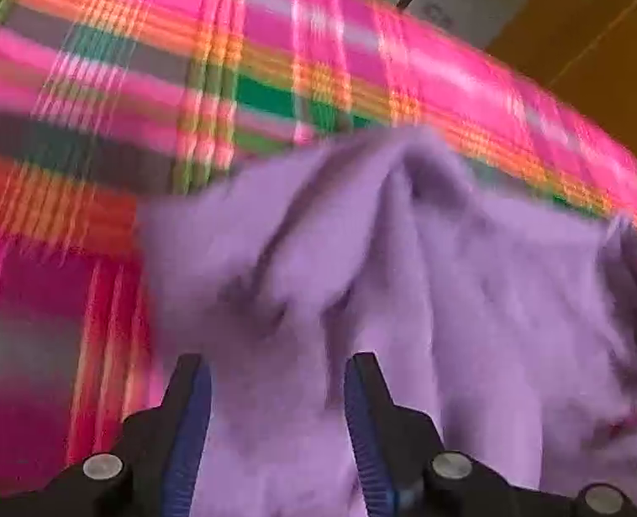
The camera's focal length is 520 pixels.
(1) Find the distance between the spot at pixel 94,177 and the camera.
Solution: approximately 20.9 centimeters
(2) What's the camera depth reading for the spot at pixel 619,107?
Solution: approximately 119.9 centimeters
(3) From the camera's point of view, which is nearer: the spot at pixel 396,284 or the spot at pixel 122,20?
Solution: the spot at pixel 396,284
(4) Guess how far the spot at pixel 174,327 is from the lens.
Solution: approximately 18.4 centimeters
